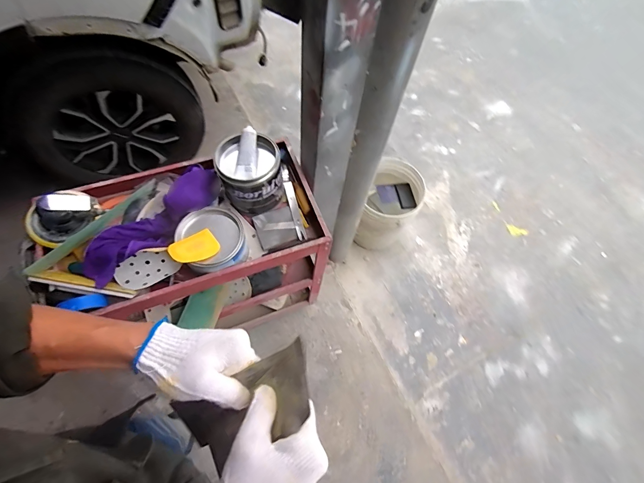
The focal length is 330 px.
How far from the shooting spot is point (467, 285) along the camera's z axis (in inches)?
62.43

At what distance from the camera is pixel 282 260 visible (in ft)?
2.65

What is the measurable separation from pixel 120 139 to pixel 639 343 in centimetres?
243.1

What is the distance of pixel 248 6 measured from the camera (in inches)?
49.85

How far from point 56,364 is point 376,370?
4.090ft

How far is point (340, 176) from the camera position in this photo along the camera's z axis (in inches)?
36.35

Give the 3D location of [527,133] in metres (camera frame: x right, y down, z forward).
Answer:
(1.253, -0.663, 2.013)

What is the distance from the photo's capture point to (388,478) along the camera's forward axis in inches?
48.07

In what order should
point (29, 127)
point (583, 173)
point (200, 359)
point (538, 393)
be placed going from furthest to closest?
point (583, 173) → point (538, 393) → point (29, 127) → point (200, 359)

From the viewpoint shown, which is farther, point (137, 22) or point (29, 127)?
point (29, 127)

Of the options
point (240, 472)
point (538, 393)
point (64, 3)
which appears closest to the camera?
point (240, 472)

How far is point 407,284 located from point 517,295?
0.49 metres

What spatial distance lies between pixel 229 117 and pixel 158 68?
2.532 ft

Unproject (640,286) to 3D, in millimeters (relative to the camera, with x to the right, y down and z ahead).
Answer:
(1567, 222, 1623)

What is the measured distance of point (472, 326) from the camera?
1.48 meters

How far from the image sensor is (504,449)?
1.29m

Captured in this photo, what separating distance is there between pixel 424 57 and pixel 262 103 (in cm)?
126.0

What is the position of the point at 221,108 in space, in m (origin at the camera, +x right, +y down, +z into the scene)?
(-0.616, -0.814, 2.021)

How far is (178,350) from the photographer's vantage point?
318 millimetres

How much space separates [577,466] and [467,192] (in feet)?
4.21

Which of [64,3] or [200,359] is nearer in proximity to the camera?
[200,359]

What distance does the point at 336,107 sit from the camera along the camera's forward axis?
68.2cm

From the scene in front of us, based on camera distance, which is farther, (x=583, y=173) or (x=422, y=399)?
(x=583, y=173)
